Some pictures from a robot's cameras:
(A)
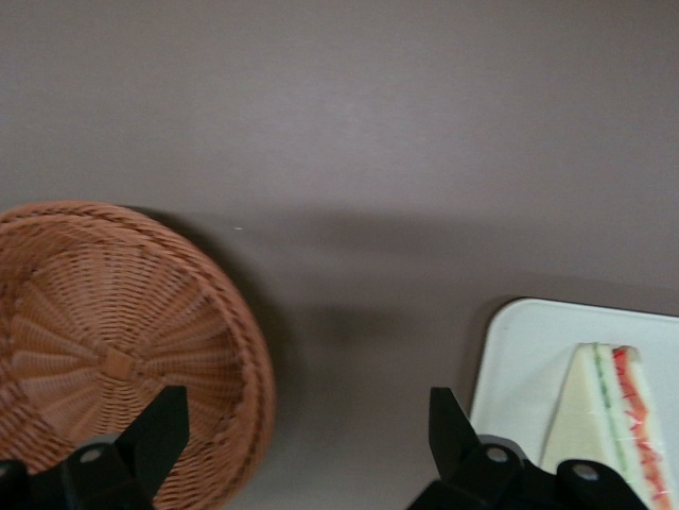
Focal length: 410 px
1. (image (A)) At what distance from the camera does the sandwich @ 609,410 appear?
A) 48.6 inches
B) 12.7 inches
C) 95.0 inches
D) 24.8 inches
B
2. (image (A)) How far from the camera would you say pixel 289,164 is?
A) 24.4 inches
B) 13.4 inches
B
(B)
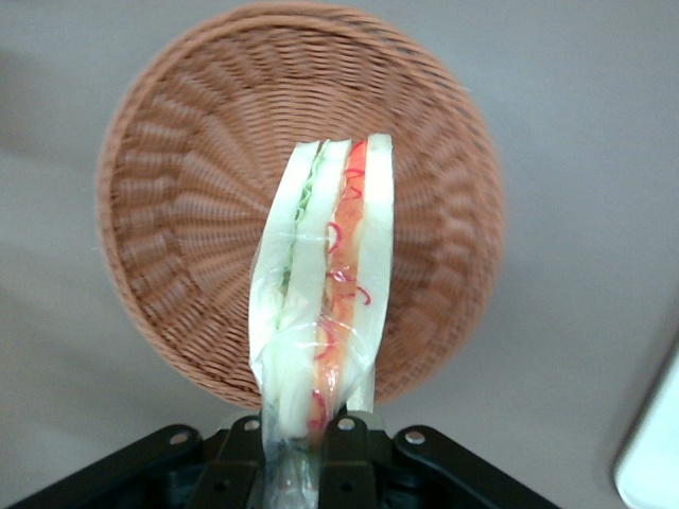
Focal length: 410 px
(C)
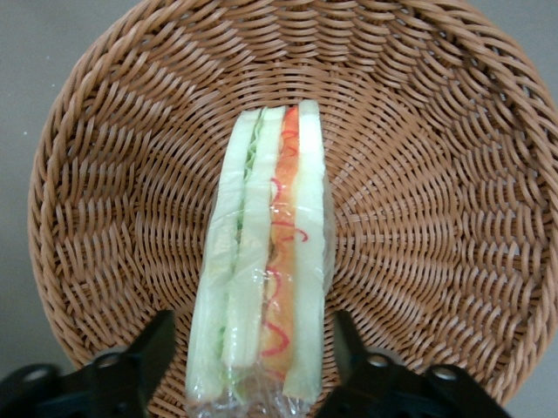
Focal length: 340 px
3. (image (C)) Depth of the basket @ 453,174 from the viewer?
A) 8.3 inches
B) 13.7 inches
A
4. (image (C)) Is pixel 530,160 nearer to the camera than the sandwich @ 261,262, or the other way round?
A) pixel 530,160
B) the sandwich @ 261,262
B
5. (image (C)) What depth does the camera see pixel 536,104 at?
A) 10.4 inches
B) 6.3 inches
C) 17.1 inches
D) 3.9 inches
B
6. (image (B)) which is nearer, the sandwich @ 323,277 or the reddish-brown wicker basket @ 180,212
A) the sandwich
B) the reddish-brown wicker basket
A
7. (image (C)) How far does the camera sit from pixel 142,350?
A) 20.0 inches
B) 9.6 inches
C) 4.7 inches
C
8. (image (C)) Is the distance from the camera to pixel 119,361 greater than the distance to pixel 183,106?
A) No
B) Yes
A
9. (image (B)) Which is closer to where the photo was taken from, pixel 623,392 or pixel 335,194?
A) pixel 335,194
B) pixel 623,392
A
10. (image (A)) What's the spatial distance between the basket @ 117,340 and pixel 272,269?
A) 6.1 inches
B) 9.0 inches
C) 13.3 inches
A
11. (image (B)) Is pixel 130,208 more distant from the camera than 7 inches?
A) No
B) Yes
B
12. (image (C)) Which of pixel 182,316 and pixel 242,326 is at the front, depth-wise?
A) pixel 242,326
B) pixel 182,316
A
